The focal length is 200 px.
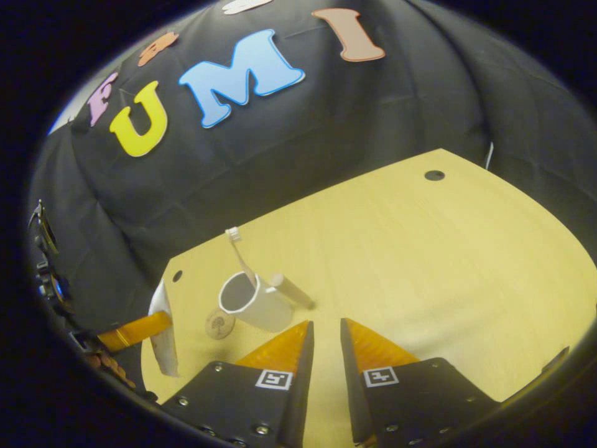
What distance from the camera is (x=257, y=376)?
65 mm

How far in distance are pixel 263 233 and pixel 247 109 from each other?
42.4 centimetres

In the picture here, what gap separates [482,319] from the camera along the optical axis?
0.483ft

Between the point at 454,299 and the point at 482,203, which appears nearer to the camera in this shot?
the point at 454,299

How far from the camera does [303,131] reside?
0.554 meters

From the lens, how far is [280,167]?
625 mm

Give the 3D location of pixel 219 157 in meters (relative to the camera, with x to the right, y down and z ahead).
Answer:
(-0.262, -0.250, 0.609)

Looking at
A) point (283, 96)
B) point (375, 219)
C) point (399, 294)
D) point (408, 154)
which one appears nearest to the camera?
point (399, 294)

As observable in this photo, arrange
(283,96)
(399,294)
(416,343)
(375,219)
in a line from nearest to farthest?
(416,343) → (399,294) → (375,219) → (283,96)

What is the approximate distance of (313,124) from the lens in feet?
1.772

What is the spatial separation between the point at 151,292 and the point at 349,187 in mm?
1228

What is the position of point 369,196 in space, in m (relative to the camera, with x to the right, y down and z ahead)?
(0.174, -0.081, 0.481)

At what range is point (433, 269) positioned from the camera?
0.248 metres

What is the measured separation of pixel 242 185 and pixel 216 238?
22.1 cm

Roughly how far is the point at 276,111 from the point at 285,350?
62.2cm

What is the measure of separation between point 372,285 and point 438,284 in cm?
10.0

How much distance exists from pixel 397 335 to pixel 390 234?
20.8cm

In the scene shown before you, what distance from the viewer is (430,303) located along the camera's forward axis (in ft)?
0.692

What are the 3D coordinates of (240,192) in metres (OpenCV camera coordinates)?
(-0.198, -0.125, 0.683)

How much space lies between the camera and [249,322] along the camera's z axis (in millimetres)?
258

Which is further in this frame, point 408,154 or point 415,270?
point 408,154

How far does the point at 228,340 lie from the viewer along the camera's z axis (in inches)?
11.75

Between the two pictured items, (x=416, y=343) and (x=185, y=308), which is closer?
(x=416, y=343)
